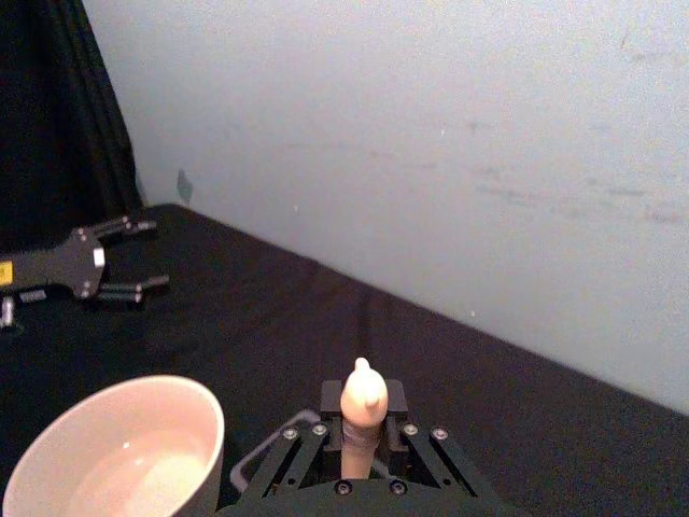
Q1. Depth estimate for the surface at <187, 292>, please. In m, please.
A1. 0.574 m.

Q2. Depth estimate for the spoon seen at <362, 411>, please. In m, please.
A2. 0.137 m.

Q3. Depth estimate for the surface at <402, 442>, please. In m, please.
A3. 0.133 m.

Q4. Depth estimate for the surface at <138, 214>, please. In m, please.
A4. 0.842 m.

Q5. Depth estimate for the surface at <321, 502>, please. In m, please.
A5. 0.094 m.

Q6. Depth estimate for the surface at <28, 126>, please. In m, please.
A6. 0.836 m.

